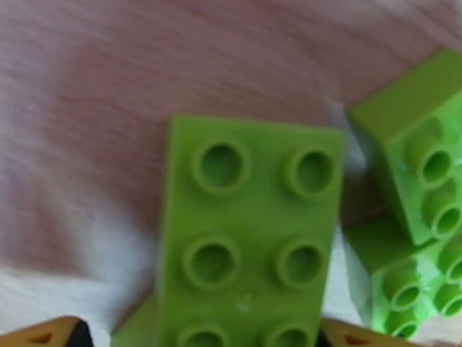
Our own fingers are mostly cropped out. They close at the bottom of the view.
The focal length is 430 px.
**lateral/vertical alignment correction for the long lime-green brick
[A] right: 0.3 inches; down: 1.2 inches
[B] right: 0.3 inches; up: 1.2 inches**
B

